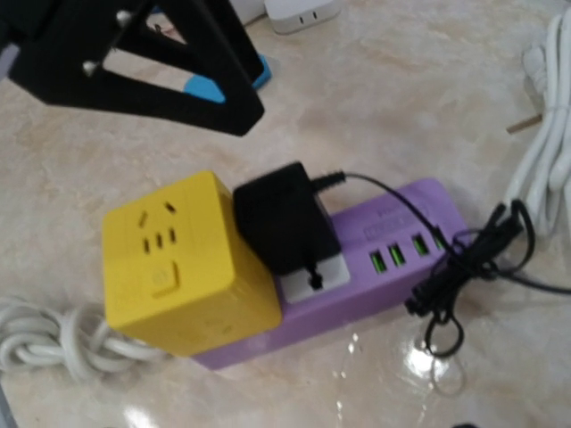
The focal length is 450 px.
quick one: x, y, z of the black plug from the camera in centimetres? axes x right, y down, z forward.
(0.0, 0.2, 19.0)
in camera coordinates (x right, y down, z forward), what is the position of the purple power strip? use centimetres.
(4.8, 0.5, 22.5)
